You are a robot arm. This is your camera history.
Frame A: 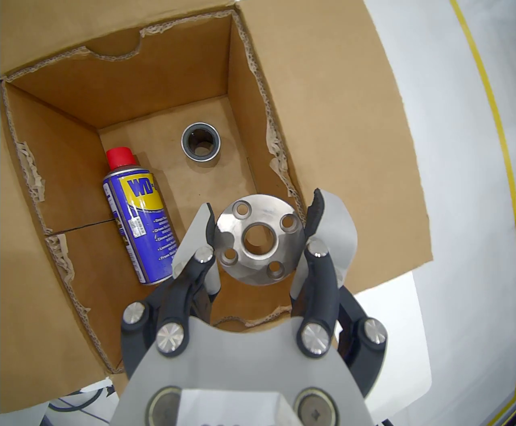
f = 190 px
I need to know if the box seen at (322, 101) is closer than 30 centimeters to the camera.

Yes.

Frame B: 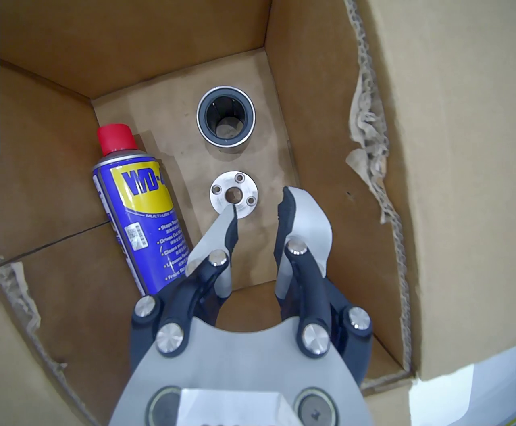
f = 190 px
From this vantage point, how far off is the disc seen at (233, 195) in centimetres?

It's about 22.8 centimeters away.

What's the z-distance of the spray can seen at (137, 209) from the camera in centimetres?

Somewhere near 18.3 centimeters.

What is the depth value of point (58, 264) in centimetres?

14.0 centimeters.

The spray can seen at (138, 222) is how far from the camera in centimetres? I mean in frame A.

Roughly 25.4 centimeters.

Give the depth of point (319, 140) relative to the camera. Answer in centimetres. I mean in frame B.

It's about 15.4 centimeters away.

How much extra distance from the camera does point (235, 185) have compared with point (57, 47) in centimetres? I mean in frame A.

17.7 centimeters, approximately.

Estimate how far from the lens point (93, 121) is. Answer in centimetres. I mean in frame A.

Somewhere near 26.9 centimeters.

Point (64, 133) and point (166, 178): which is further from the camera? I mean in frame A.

Point (166, 178) sits farther back.

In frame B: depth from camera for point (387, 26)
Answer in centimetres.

Close to 7.7 centimeters.

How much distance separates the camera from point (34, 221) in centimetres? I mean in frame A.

Looks like 16.0 centimeters.

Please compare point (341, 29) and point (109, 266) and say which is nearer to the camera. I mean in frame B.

The closer one is point (341, 29).

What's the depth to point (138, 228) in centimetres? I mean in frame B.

It's roughly 18.4 centimeters from the lens.

